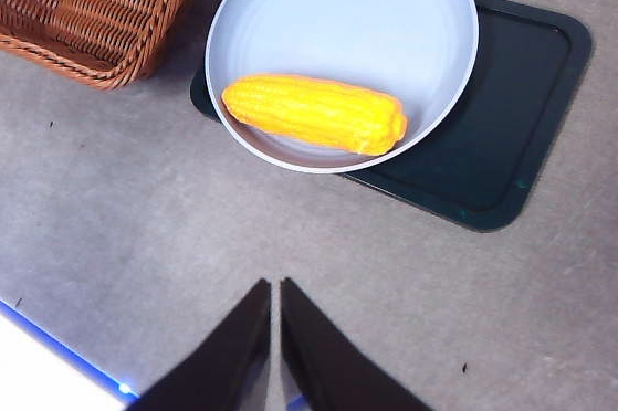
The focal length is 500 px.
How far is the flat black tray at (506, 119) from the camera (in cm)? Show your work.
Real size ≈ 16.4 cm
Opposite edges: (425, 209), (517, 3)
Size in the image = √((517 − 425)² + (209 − 3)²) = 226 px
Depth = focal length × real size ÷ size in the image = 500 × 16.4 ÷ 226 = 36.3 cm
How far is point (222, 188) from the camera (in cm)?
39.2
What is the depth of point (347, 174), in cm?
36.2
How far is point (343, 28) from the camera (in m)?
0.39
